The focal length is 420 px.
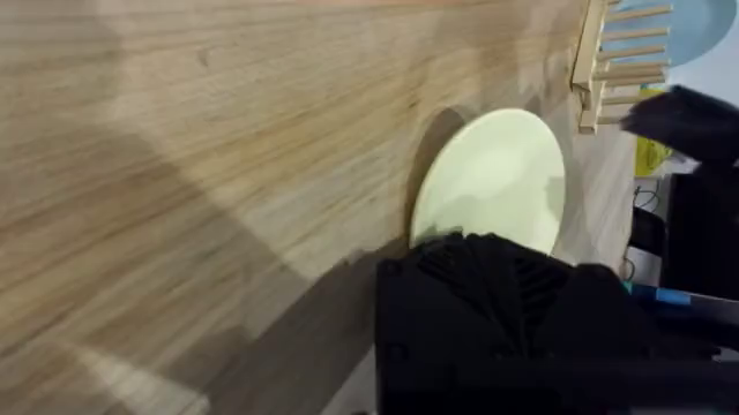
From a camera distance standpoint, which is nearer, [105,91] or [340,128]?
[105,91]

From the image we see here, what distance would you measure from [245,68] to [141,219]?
4.9cm

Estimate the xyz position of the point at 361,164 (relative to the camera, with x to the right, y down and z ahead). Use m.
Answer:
(-0.002, -0.018, 0.159)

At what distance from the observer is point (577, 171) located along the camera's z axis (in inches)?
18.52

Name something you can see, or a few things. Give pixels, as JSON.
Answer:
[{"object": "light-wood pegged dish rack", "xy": [611, 63]}]

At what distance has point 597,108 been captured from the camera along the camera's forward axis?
452mm

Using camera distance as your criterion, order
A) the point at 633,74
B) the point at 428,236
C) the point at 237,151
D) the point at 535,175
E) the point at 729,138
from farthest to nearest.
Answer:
the point at 633,74 → the point at 729,138 → the point at 535,175 → the point at 428,236 → the point at 237,151

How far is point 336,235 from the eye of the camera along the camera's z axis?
0.151 m

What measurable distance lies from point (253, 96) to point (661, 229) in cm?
175.2

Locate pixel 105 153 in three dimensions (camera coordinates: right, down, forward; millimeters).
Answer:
(-55, -12, 89)

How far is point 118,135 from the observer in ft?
0.298

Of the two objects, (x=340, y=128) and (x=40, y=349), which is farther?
(x=340, y=128)

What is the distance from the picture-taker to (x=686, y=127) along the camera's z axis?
0.270 meters

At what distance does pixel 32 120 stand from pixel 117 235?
0.027 meters

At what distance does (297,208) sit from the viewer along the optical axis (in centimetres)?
13.5

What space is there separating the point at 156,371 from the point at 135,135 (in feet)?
0.186

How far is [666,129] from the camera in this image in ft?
0.891

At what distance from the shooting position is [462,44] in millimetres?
218
